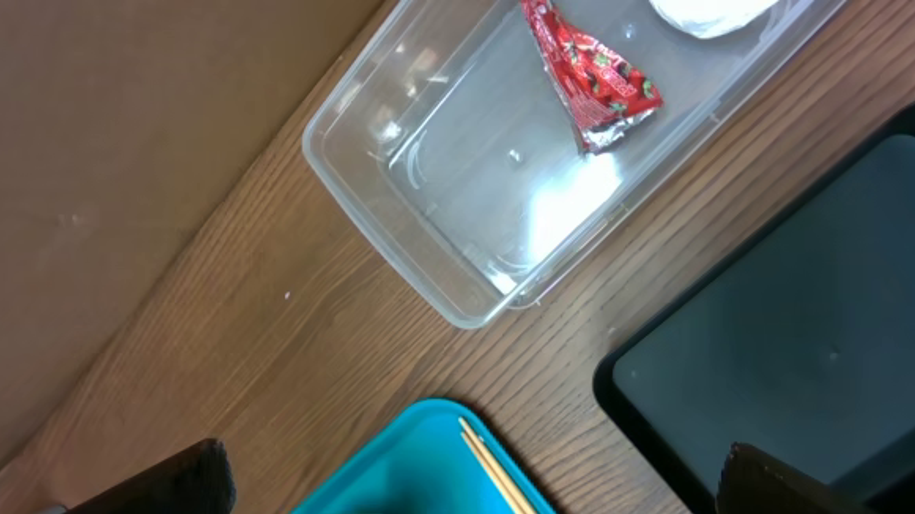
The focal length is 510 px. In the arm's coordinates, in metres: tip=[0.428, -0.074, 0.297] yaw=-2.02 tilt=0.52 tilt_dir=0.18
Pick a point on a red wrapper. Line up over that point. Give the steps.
Red wrapper: pixel (608, 93)
Spot straight below the gripper: (603, 321)
Gap right in the image ≈ 0.004 m
Gap up in the image ≈ 0.166 m
Image right, in the arm's axes = (cos(yaw), sin(yaw)) = (cos(-2.02), sin(-2.02)) = (-0.434, -0.901)
Image up, in the arm's axes = (-sin(yaw), cos(yaw)) = (0.901, -0.434)
Move = gap right * image right + gap up * image up = 0.004 * (-0.434, -0.901) + 0.166 * (0.901, -0.434) = (0.148, -0.076) m
New position = tip + move = (0.428, -0.074) + (0.148, -0.076) = (0.576, -0.150) m
Length of the move = sqrt(0.148^2 + (-0.076)^2) = 0.166 m
Lined up to begin with (within 0.02 m)? 0.166 >= 0.02, so no
